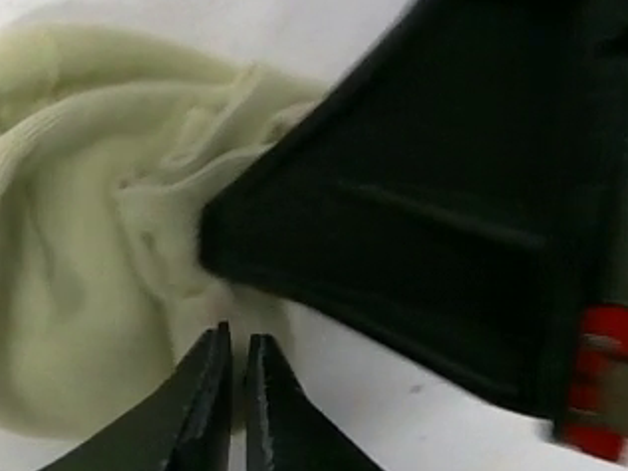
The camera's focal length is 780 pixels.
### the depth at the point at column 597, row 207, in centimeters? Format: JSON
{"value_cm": 9.3}

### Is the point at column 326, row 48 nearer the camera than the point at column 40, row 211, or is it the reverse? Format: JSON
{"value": "point at column 40, row 211"}

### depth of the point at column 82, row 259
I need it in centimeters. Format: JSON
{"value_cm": 15.7}

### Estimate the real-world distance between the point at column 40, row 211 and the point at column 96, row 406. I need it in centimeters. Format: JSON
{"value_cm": 4.1}

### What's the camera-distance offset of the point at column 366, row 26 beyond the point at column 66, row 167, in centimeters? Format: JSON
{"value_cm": 3.8}

